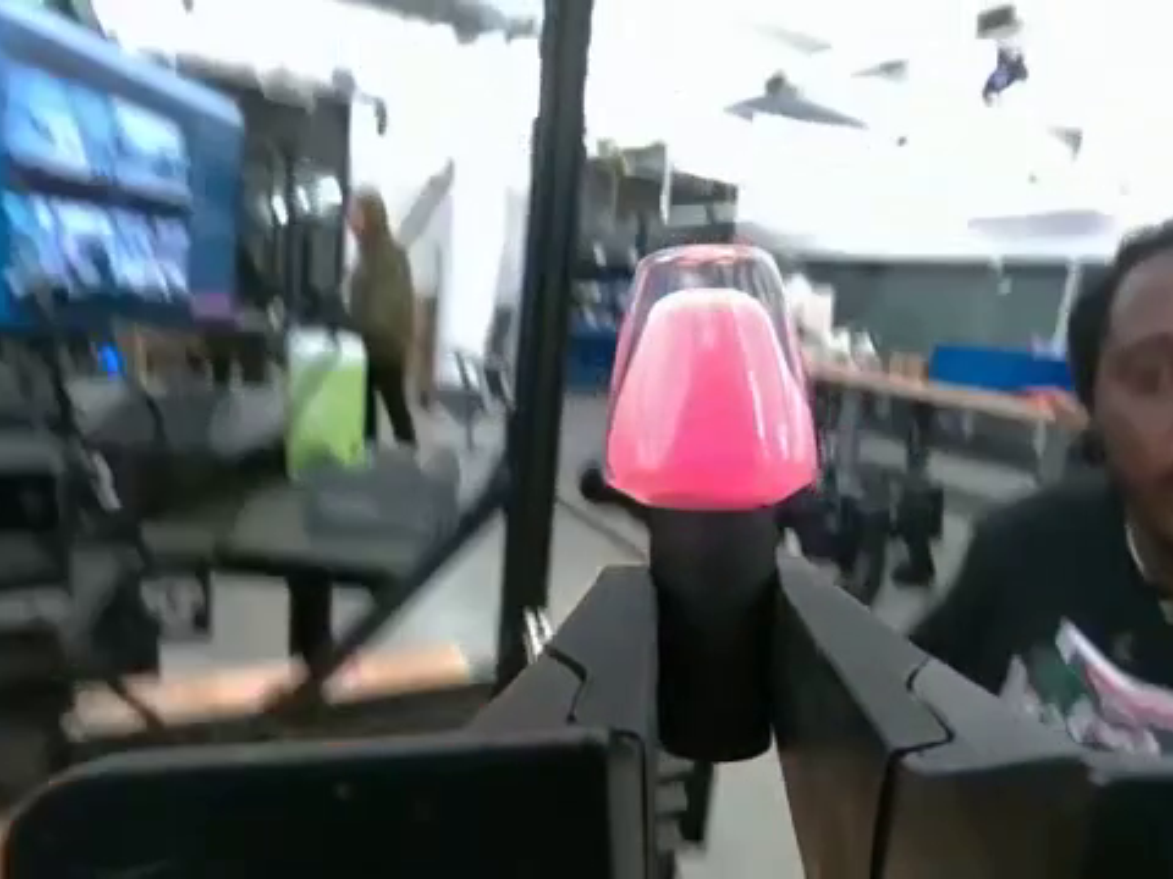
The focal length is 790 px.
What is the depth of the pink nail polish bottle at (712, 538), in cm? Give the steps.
Real span ≈ 6.2 cm
Opposite edges: (712, 247), (712, 758)
Apparent span = 758 - 247 = 511 px
Distance = focal length · real span / apparent span = 790 · 6.2 / 511 = 9.6 cm
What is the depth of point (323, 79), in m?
4.449
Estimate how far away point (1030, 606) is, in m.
0.688
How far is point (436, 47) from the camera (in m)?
4.524
